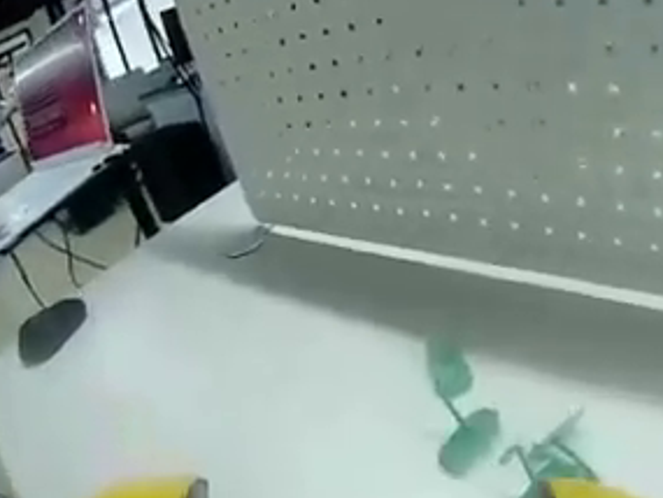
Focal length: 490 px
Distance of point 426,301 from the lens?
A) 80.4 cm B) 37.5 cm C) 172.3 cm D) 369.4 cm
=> B) 37.5 cm
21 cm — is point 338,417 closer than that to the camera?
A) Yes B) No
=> B) No
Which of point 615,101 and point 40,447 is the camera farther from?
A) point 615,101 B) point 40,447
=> B) point 40,447
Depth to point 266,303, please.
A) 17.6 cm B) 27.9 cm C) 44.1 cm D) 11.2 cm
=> C) 44.1 cm
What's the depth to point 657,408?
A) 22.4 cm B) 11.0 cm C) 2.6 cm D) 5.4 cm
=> A) 22.4 cm
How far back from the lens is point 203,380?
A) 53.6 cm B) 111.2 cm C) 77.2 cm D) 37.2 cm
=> D) 37.2 cm
